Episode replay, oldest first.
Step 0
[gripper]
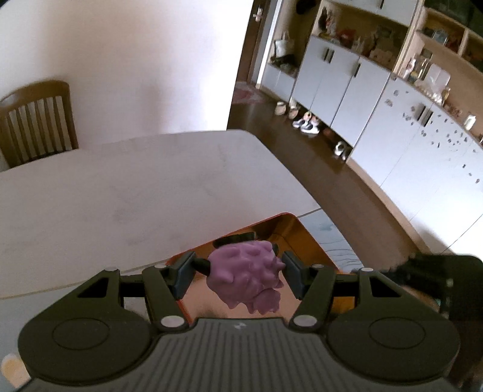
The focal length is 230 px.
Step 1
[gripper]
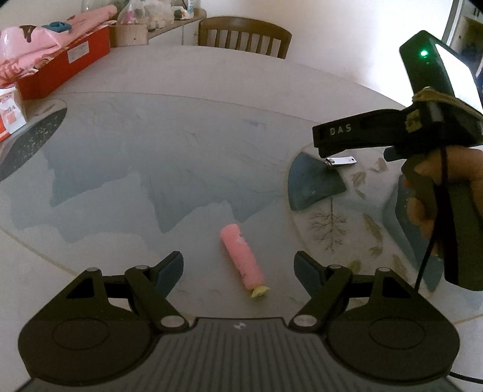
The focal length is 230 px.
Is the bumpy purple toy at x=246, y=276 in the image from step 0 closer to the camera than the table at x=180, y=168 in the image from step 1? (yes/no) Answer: yes
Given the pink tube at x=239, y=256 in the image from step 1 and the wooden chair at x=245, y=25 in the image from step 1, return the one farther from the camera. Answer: the wooden chair
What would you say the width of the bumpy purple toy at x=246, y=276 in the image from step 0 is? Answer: roughly 44 millimetres
